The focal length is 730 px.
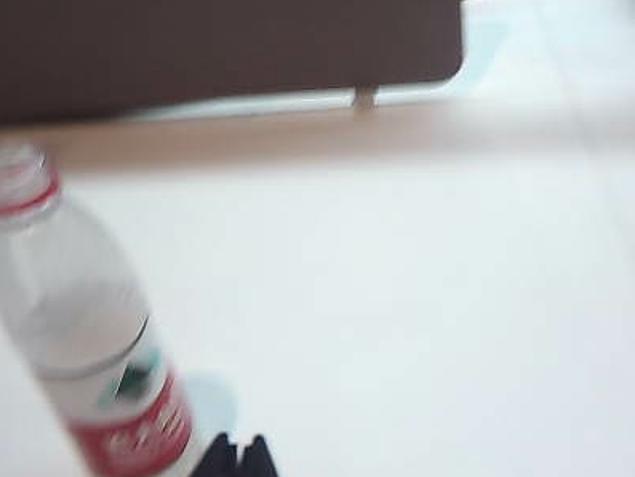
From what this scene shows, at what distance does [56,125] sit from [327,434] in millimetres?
516

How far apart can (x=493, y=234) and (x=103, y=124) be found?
0.45 meters

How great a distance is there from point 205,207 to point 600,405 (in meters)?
0.36

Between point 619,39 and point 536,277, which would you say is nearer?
point 536,277

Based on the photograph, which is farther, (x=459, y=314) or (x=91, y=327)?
(x=459, y=314)

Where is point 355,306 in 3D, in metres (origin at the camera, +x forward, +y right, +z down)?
(0.521, 0.027, 0.048)

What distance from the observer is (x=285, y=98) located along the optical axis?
768 mm

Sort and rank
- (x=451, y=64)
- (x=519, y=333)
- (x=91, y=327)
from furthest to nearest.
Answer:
(x=451, y=64)
(x=519, y=333)
(x=91, y=327)

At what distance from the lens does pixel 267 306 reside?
1.750 feet

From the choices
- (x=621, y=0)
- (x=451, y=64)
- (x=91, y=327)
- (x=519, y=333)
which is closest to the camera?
(x=91, y=327)

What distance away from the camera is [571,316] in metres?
0.49

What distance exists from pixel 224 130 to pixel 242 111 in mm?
37

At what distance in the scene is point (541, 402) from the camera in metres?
0.44

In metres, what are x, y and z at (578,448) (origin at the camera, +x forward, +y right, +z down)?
(0.416, 0.144, 0.116)

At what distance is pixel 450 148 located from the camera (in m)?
0.66

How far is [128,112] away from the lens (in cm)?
79.1

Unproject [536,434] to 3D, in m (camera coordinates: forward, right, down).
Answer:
(0.426, 0.125, 0.111)

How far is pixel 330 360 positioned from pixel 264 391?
47 millimetres

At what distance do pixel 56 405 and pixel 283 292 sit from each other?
0.21m

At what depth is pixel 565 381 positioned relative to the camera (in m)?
0.45

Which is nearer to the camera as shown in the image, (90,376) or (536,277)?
(90,376)

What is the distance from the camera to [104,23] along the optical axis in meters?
0.68

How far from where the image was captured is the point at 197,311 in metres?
0.54
